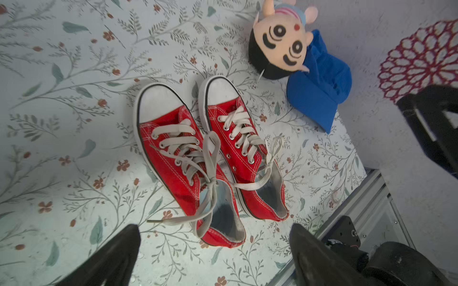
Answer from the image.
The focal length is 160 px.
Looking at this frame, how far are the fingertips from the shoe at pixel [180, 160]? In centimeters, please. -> 12.3 centimeters
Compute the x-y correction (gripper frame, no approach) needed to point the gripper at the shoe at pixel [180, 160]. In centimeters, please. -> left: 4.8 centimeters, down: 2.4 centimeters
